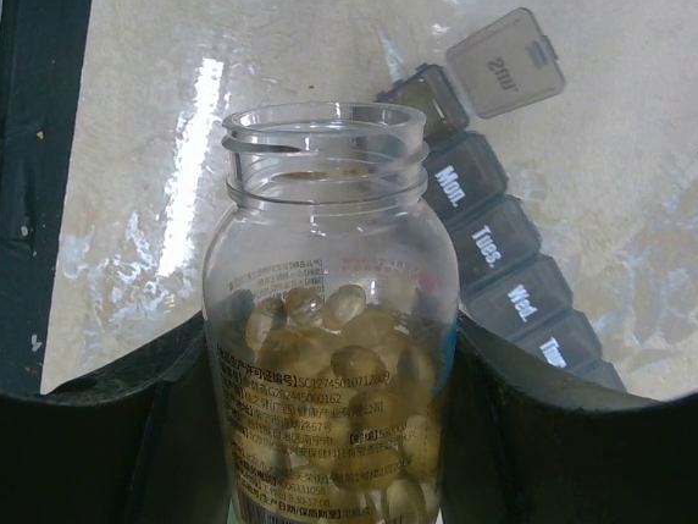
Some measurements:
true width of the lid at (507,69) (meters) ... 0.04
